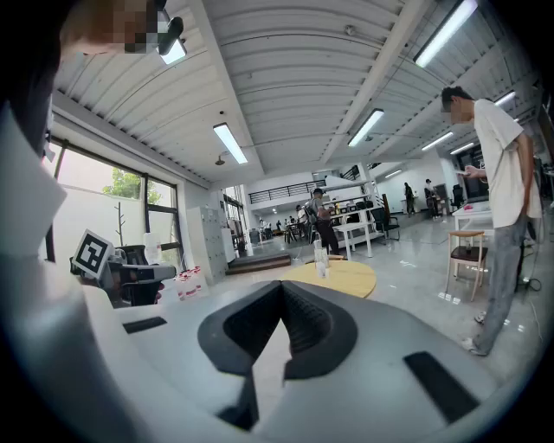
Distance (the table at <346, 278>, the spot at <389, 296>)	1250 mm
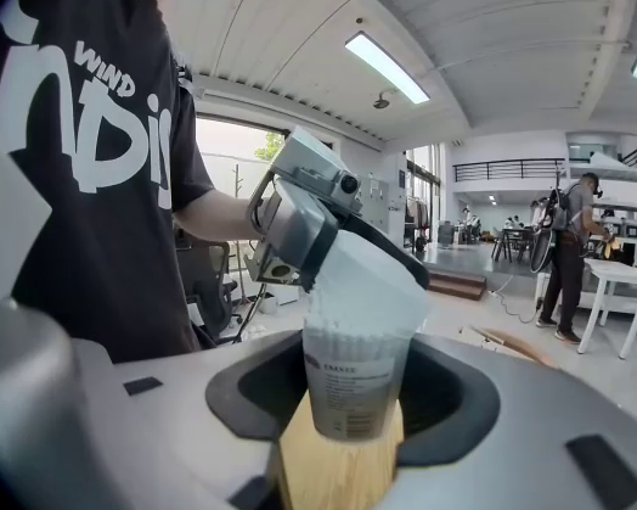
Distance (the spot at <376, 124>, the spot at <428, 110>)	1014 mm
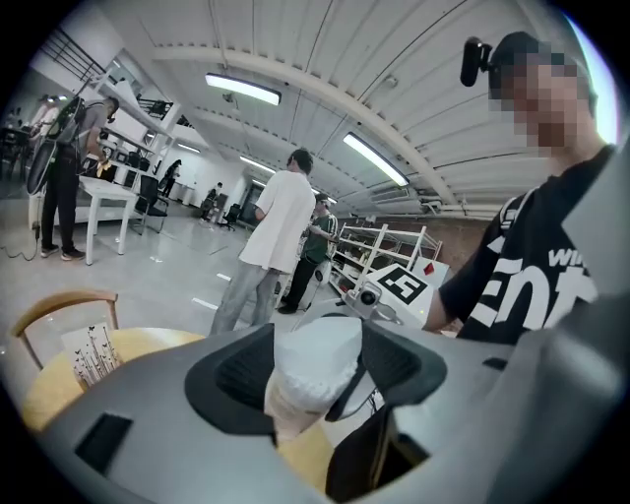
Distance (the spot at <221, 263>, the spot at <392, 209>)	3997 mm
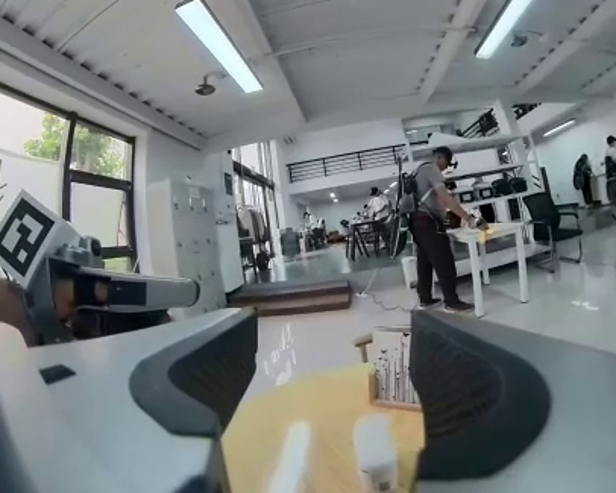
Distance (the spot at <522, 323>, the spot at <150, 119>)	4577 mm
